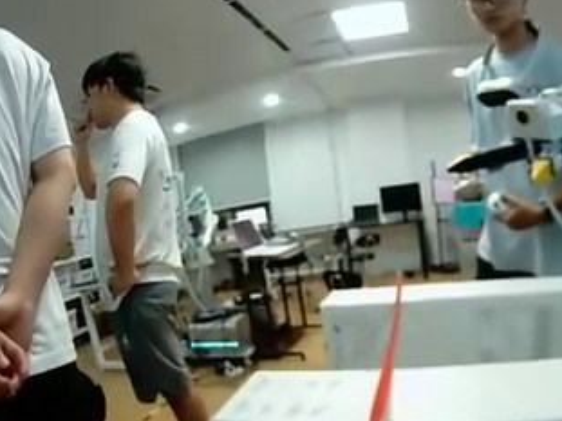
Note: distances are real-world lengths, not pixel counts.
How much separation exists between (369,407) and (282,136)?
18.283 feet

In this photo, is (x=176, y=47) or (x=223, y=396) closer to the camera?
(x=223, y=396)

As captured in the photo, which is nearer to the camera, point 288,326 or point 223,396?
point 223,396

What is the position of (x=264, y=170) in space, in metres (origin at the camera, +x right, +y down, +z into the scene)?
(-0.254, -0.595, 5.732)

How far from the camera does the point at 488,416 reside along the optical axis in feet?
0.40

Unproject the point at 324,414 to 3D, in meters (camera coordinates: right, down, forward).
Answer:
(0.017, 0.090, 0.152)

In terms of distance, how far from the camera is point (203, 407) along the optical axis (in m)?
1.30

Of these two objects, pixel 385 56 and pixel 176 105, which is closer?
pixel 385 56

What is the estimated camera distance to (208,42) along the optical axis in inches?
124.20

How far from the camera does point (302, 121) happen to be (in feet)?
17.94

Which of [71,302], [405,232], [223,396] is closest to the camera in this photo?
[223,396]

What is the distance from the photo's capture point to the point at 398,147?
16.280 ft

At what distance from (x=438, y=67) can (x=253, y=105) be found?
2326 millimetres

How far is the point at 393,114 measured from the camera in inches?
195.54

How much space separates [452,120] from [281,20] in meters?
2.86

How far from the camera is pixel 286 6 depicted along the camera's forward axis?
9.030 feet

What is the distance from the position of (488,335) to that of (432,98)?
508.4cm

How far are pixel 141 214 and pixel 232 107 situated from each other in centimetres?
390.0

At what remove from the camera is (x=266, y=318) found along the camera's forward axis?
273.2 cm

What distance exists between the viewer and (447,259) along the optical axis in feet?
14.76

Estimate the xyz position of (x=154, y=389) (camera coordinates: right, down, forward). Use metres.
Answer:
(-0.486, 0.602, 1.223)

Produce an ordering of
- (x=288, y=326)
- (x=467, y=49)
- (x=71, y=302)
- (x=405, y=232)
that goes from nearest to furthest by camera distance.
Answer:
1. (x=288, y=326)
2. (x=467, y=49)
3. (x=71, y=302)
4. (x=405, y=232)

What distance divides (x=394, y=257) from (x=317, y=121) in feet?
7.23
